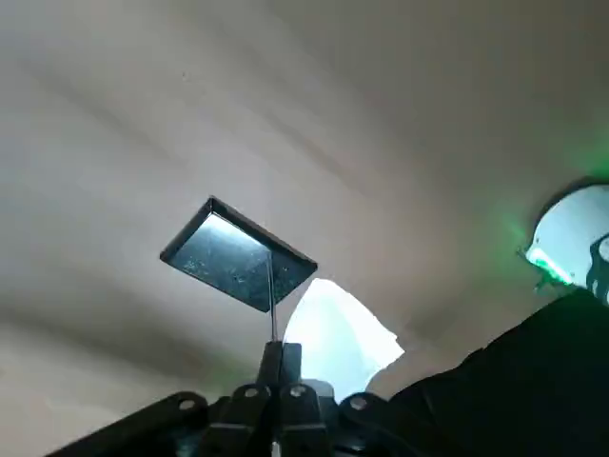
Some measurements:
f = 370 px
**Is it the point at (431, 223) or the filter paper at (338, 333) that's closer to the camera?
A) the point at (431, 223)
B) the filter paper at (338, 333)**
B) the filter paper at (338, 333)

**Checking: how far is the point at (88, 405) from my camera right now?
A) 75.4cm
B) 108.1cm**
A) 75.4cm

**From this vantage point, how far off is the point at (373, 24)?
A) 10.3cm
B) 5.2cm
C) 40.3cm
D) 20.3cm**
C) 40.3cm

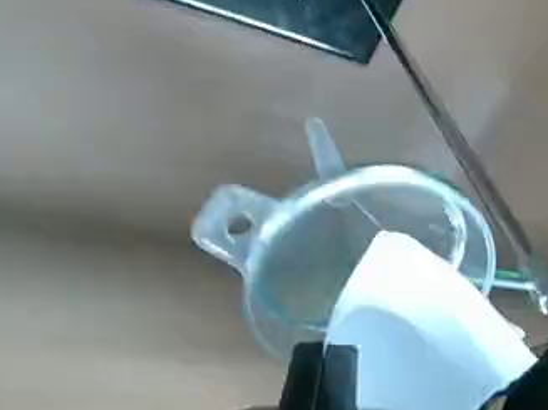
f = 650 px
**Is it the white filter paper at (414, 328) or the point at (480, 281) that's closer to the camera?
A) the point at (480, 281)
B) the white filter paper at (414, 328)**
B) the white filter paper at (414, 328)

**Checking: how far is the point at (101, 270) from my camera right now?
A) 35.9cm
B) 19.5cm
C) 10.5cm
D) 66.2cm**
D) 66.2cm

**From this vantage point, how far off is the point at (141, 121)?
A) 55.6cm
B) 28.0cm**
A) 55.6cm

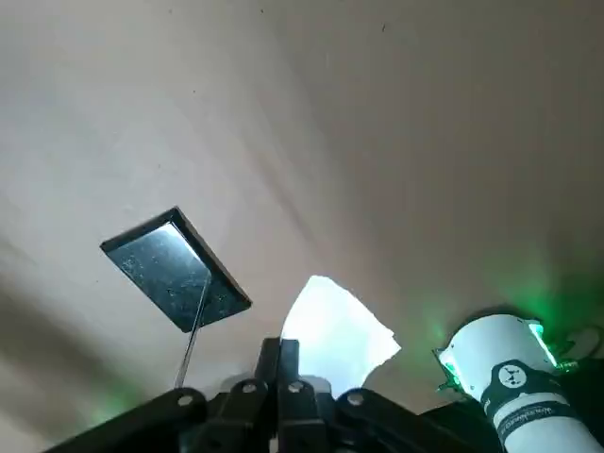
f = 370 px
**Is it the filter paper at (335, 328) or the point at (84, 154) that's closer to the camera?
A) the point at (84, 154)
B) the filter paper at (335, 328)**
B) the filter paper at (335, 328)

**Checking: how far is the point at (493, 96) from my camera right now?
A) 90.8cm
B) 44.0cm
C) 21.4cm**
B) 44.0cm

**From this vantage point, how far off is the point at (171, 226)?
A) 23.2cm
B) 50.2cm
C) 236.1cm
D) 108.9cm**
B) 50.2cm

